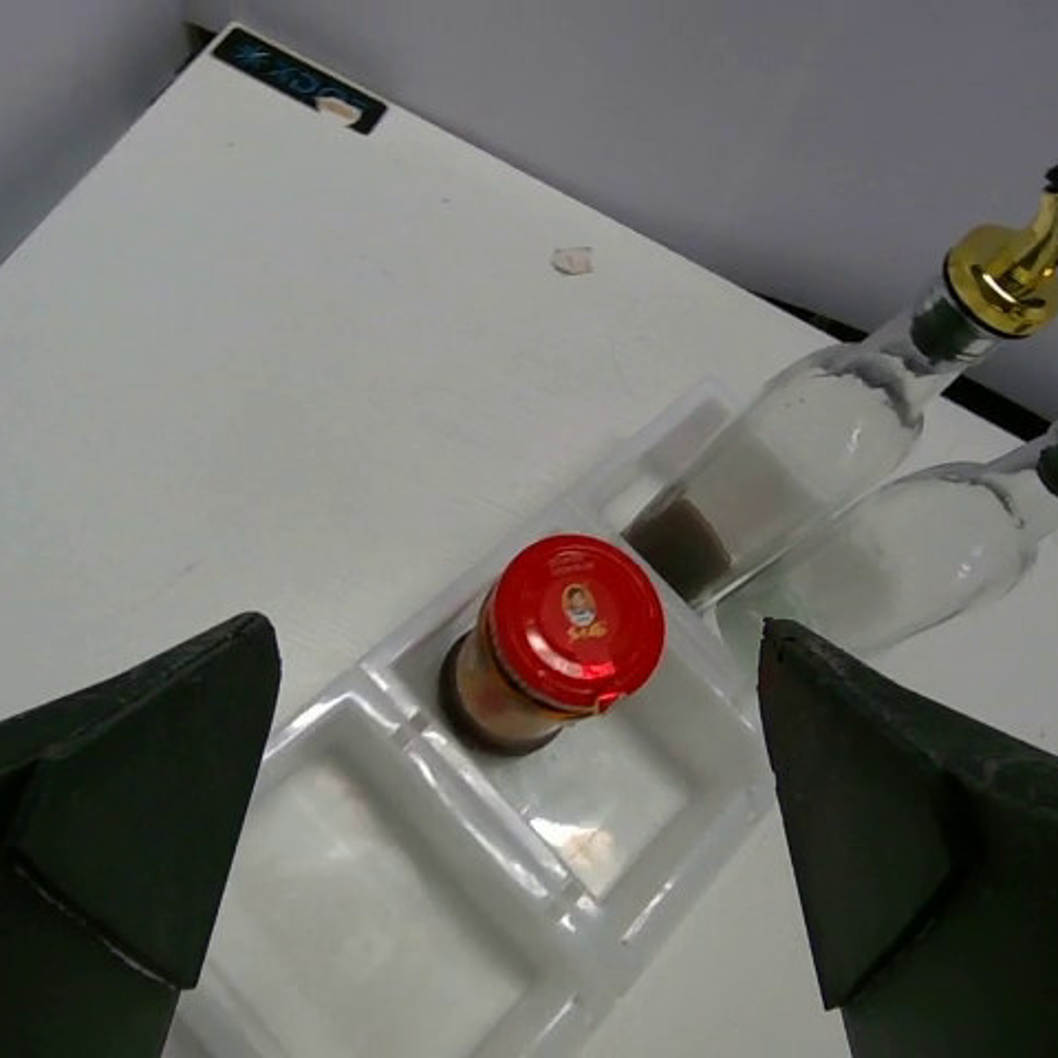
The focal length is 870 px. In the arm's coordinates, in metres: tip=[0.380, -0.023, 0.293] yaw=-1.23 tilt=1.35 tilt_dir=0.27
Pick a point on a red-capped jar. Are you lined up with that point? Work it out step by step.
Red-capped jar: pixel (565, 640)
Where the gripper would land if lowered vertically: (343, 829)
Offset right in the picture ~ 0.057 m
Offset up in the picture ~ 0.051 m
Picture right, in the arm's axes = (cos(yaw), sin(yaw)) = (cos(-1.23), sin(-1.23)) = (0.334, -0.942)
Picture up, in the arm's axes = (-sin(yaw), cos(yaw)) = (0.942, 0.334)
Move = offset right * picture right + offset up * picture up = 0.057 * (0.334, -0.942) + 0.051 * (0.942, 0.334) = (0.067, -0.037) m
New position = tip + move = (0.380, -0.023) + (0.067, -0.037) = (0.447, -0.060) m
Length of the move = sqrt(0.067**2 + (-0.037)**2) = 0.077 m
Lined up (within 0.02 m)? 0.077 >= 0.02, so no
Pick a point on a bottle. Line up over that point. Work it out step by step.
Bottle: pixel (834, 424)
Where the gripper would land if lowered vertically: (343, 829)
Offset right in the picture ~ 0.139 m
Offset up in the picture ~ 0.123 m
Picture right, in the arm's axes = (cos(yaw), sin(yaw)) = (cos(-1.23), sin(-1.23)) = (0.334, -0.942)
Picture up, in the arm's axes = (-sin(yaw), cos(yaw)) = (0.942, 0.334)
Move = offset right * picture right + offset up * picture up = 0.139 * (0.334, -0.942) + 0.123 * (0.942, 0.334) = (0.162, -0.090) m
New position = tip + move = (0.380, -0.023) + (0.162, -0.090) = (0.542, -0.113) m
Length of the move = sqrt(0.162**2 + (-0.090)**2) = 0.185 m
Lined up to begin with (within 0.02 m)? 0.185 >= 0.02, so no
